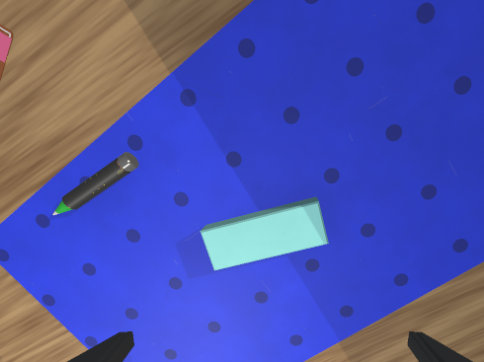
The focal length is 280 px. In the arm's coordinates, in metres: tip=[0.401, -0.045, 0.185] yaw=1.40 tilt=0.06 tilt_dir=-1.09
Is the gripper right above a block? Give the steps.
Block: at (265, 234)
Spot straight below the gripper: (279, 240)
Gap right in the image ≈ -0.011 m
Gap up in the image ≈ 0.005 m
Image right, in the arm's axes = (cos(yaw), sin(yaw)) = (cos(1.40), sin(1.40)) = (0.170, 0.985)
Image up, in the arm's axes = (-sin(yaw), cos(yaw)) = (-0.985, 0.170)
Move = gap right × image right + gap up × image up = -0.011 × (0.170, 0.985) + 0.005 × (-0.985, 0.170) = (-0.007, -0.010) m
Target = tip + move = (0.401, -0.045) + (-0.007, -0.010) = (0.394, -0.055) m
Length of the move = √((-0.007)² + (-0.010)²) = 0.012 m
Lined up (within 0.02 m)? 0.012 < 0.02, so yes
